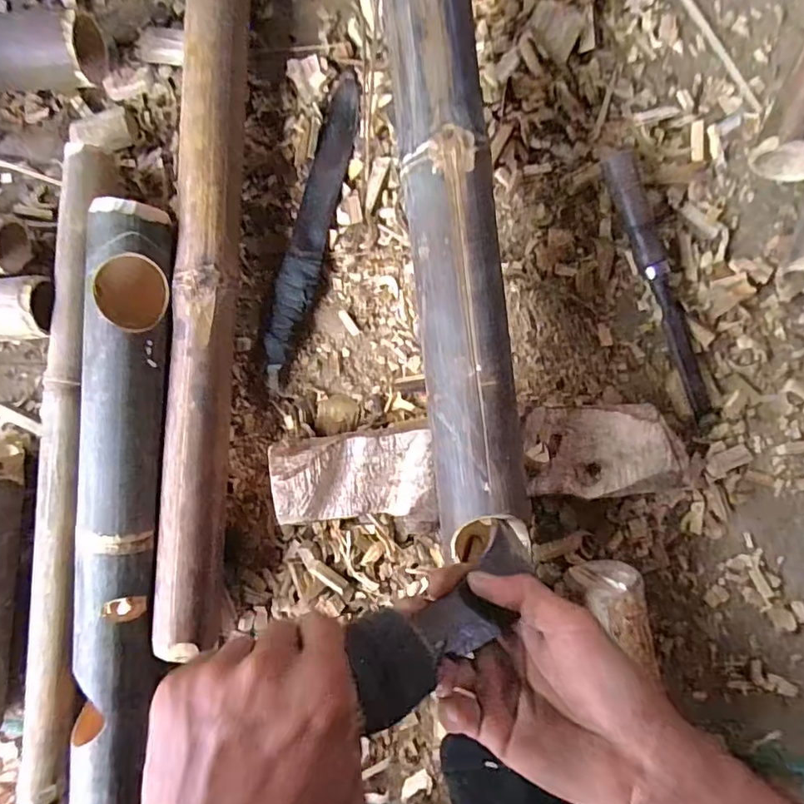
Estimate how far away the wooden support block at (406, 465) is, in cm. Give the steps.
Opposite edges: (272, 489), (682, 444)
Real size ≈ 35.3 cm
Apparent size = √((682 − 272)² + (489 − 444)²) = 412 px
Focal length ≈ 550 px
Depth = focal length × real size ÷ apparent size = 550 × 35.3 ÷ 412 = 47.1 cm
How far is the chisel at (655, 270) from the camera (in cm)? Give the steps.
Opposite edges: (613, 151), (704, 418)
Real size ≈ 24.0 cm
Apparent size = √((704 − 613)² + (418 − 151)²) = 282 px
Depth = focal length × real size ÷ apparent size = 550 × 24.0 ÷ 282 = 46.8 cm
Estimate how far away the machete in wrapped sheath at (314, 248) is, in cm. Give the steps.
Opposite edges: (358, 79), (268, 386)
Real size ≈ 29.0 cm
Apparent size = √((358 − 268)² + (386 − 79)²) = 320 px
Depth = focal length × real size ÷ apparent size = 550 × 29.0 ÷ 320 = 49.8 cm
